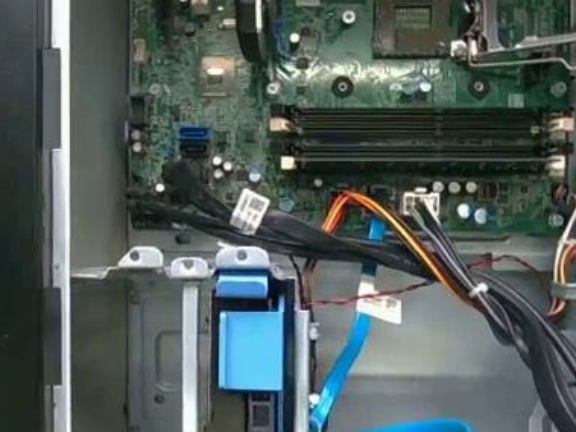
**Question:** How far away from the viewer does pixel column 484, row 113 sit?
**Answer:** Somewhere near 0.338 metres.

**Question:** Give me the depth of pixel column 388, row 379.
**Answer:** Somewhere near 0.353 metres.

**Question:** Where along the depth axis is pixel column 266, row 411, counting from the camera?
**Answer:** 0.201 metres from the camera.

**Question:** Could you work out the distance between pixel column 477, row 403 and pixel column 266, row 411?
**Answer:** Around 0.196 metres.

**Question:** Roughly how far is pixel column 344, row 157 from pixel column 388, row 379 in the actual scene?
**Answer:** About 0.132 metres apart.

**Question:** What depth would a depth sensor at the camera report for pixel column 107, row 353?
**Answer:** Depth: 0.306 metres.

**Question:** what is distance of pixel column 477, row 403 to the camera
**Answer:** Maybe 0.351 metres.

